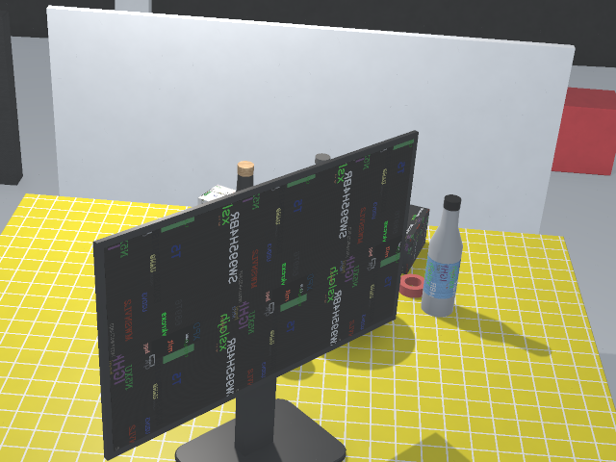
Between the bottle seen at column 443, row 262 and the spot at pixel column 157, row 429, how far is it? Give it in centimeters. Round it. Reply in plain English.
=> My estimate is 68 cm.
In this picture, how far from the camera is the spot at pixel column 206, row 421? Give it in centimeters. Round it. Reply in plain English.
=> 164 cm or so.
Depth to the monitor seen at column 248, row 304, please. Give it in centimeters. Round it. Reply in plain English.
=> Estimated at 141 cm.
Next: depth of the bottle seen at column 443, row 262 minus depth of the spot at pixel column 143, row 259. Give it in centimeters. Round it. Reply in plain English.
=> I'd say 62 cm.
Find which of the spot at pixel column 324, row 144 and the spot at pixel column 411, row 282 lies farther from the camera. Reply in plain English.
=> Looks like the spot at pixel column 324, row 144.
